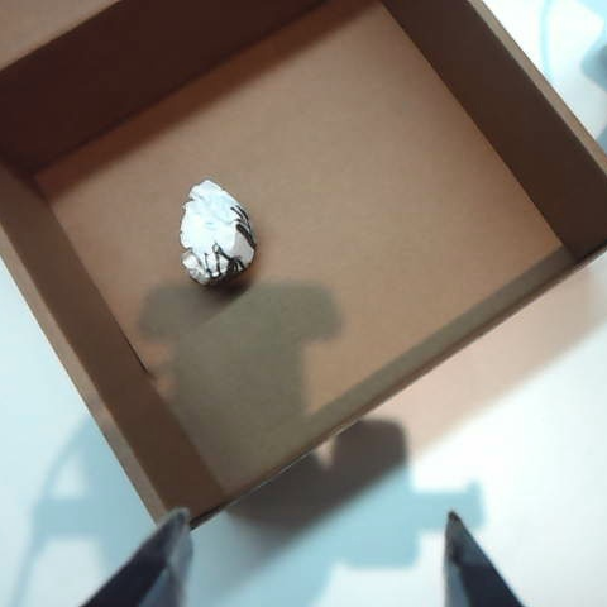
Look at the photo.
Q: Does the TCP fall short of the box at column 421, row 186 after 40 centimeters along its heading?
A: No
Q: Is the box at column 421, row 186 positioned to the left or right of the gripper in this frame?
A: My answer: right.
